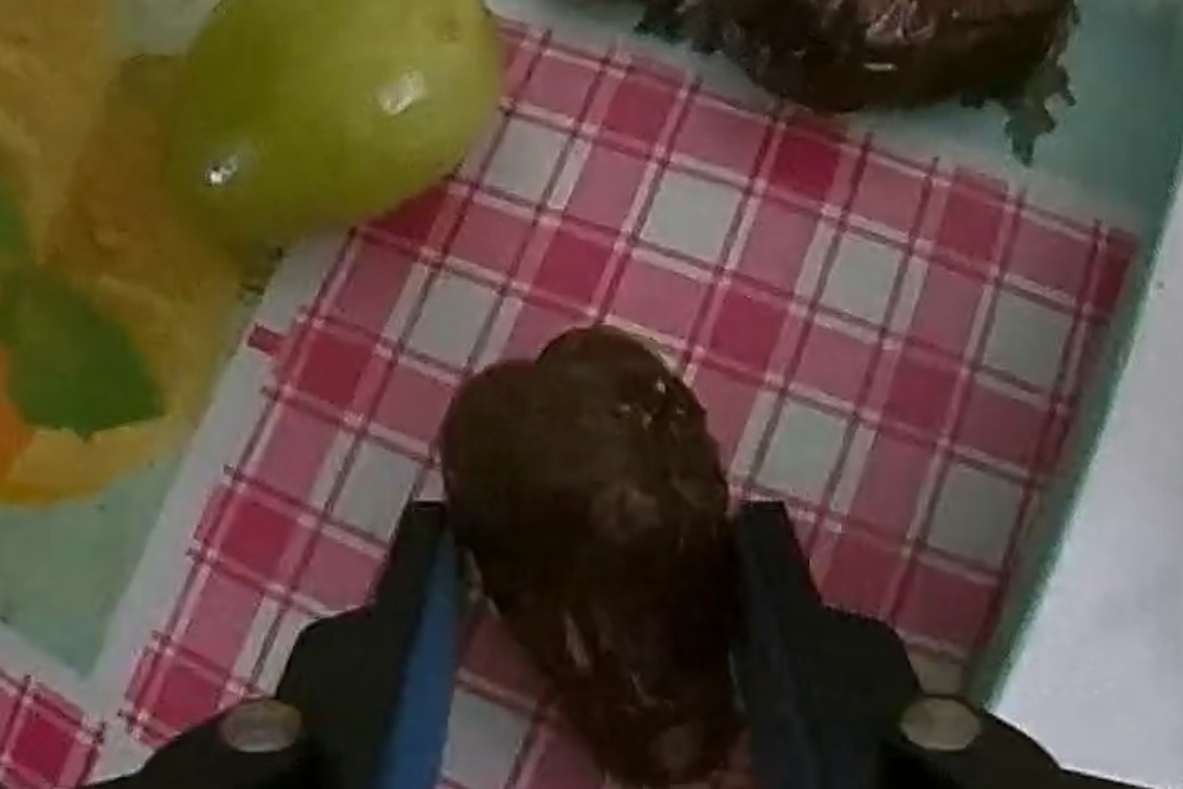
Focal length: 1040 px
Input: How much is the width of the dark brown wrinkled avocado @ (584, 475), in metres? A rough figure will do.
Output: 0.03 metres.
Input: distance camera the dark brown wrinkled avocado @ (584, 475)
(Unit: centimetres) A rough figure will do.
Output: 11 centimetres.
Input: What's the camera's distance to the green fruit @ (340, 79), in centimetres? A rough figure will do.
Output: 12 centimetres.
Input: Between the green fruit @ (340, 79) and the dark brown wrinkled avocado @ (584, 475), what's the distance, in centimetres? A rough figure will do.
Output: 6 centimetres.
